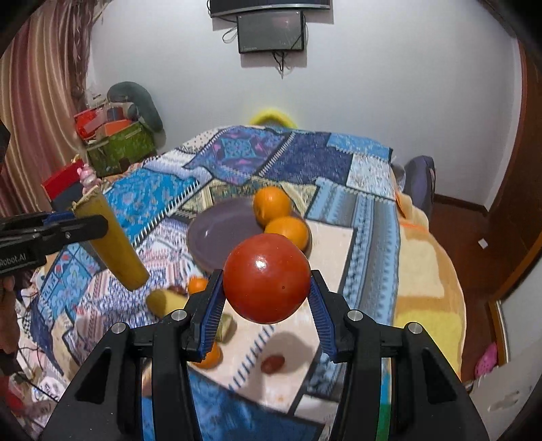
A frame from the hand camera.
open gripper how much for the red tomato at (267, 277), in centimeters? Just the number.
4.6

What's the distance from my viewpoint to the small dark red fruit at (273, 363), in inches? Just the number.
7.1

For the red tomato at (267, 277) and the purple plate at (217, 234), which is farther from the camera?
purple plate

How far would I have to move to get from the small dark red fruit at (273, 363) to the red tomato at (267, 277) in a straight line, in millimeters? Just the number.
146

